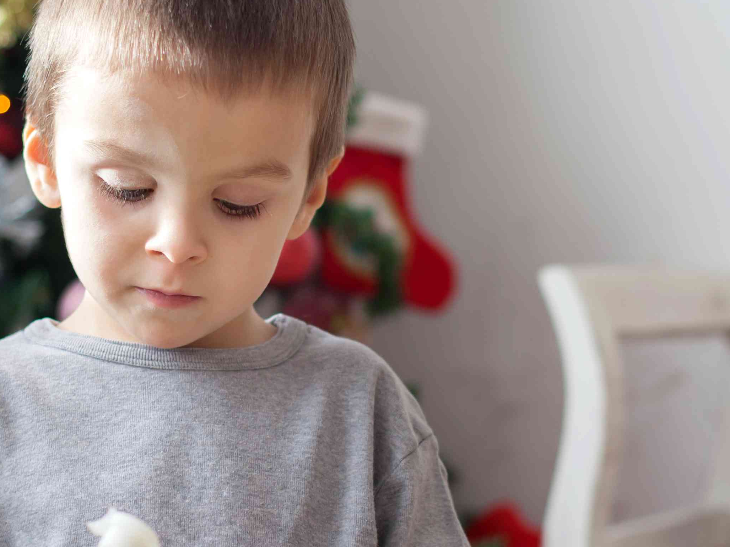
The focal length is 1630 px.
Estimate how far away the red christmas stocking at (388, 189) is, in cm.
217.8
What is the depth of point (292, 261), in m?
1.859
